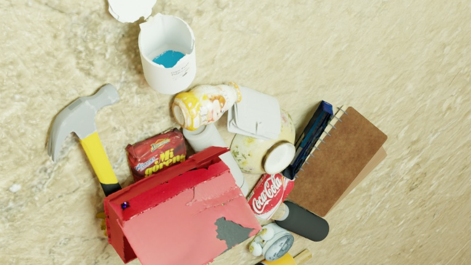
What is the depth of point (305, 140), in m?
1.085
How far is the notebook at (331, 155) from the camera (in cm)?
120.8
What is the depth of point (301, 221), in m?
1.254
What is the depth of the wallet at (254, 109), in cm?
97.0
